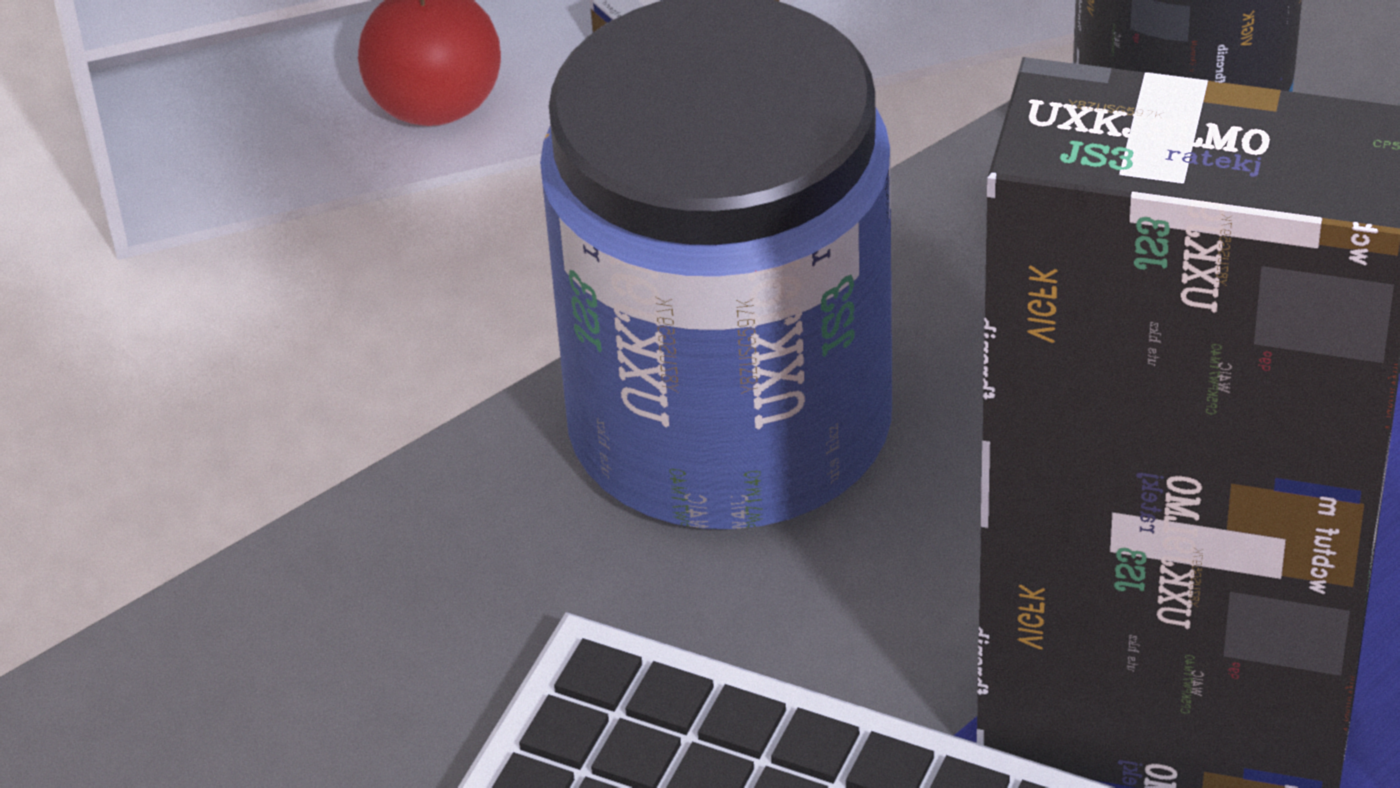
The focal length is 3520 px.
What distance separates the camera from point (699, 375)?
0.855 meters

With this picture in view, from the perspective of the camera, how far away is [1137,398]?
744 millimetres

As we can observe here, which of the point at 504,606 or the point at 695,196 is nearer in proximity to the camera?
the point at 695,196

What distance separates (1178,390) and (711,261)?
13.7 cm

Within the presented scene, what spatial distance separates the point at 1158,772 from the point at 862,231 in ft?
0.481

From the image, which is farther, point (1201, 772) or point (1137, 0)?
point (1137, 0)

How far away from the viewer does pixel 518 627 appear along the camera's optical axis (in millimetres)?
883

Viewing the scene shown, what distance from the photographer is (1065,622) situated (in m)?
0.802

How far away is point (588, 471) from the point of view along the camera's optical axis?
90.9 cm

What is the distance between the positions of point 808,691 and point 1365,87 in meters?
0.282

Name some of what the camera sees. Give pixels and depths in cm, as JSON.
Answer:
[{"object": "jar", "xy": [721, 260], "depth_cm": 83.0}]

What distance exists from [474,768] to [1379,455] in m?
0.231

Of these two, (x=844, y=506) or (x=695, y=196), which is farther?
(x=844, y=506)

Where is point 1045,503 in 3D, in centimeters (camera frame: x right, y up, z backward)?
(7.6, -2.4, -77.5)

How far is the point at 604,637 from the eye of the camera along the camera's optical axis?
0.861 meters

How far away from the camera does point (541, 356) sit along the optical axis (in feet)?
6.393

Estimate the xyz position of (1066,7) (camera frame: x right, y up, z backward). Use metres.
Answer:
(0.221, 0.233, -2.124)

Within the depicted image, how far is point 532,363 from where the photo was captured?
1.945m
